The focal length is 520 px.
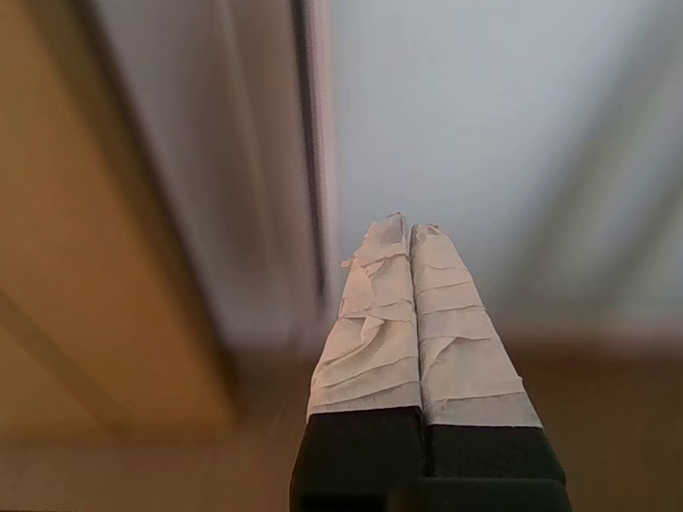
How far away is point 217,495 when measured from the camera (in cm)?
70.8

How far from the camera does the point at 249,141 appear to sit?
47.8 cm

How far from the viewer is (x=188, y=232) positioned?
563mm

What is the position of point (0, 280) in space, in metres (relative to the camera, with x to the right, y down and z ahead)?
(-0.276, 0.020, 0.428)

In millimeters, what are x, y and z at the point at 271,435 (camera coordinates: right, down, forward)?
(-101, 262, 763)

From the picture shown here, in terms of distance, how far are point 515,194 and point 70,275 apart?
0.45m

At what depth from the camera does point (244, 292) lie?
2.166ft

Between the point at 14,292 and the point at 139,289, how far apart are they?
10.6 cm

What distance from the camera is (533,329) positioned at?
79.9 centimetres

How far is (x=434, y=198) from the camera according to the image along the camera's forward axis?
0.59 meters

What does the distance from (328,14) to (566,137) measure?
0.27 meters

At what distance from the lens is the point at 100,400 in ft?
2.06

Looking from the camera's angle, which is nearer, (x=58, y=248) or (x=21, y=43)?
(x=21, y=43)

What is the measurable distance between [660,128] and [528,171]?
12.9 cm

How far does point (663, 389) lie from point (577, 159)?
1.599 feet

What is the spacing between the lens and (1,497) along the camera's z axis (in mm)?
706

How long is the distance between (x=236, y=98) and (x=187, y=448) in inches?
20.57

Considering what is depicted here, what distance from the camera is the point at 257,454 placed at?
744 mm

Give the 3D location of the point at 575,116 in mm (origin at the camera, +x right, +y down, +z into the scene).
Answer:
(227, -135, 497)

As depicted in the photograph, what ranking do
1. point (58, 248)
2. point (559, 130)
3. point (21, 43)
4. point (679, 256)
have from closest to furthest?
point (21, 43), point (58, 248), point (559, 130), point (679, 256)

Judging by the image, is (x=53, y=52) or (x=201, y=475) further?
(x=201, y=475)

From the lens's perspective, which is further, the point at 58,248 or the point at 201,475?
the point at 201,475

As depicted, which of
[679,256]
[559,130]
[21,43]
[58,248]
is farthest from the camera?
[679,256]
